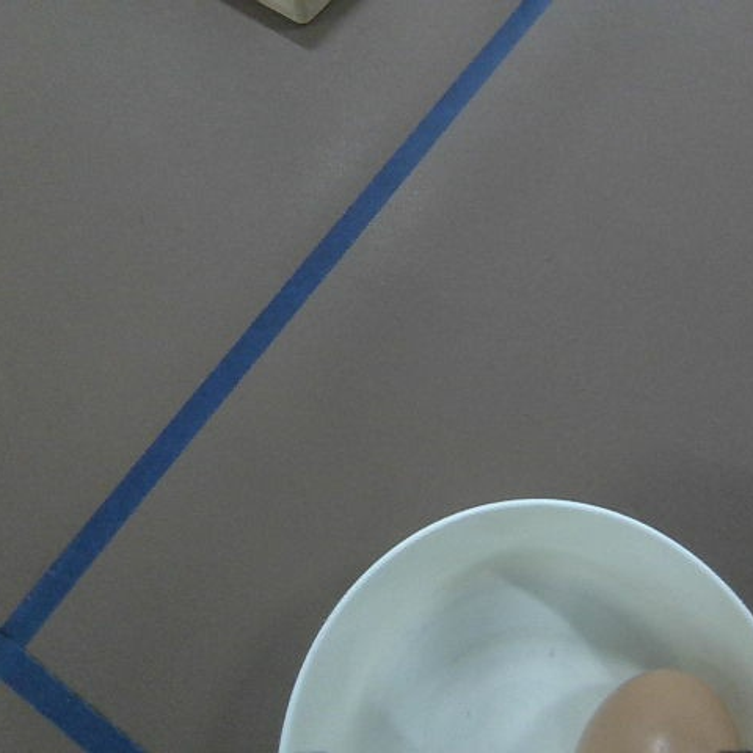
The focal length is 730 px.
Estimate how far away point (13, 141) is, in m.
0.27
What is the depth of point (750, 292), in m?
0.25
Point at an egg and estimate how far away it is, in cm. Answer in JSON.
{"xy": [662, 712], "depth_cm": 18.8}
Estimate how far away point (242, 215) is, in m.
0.26
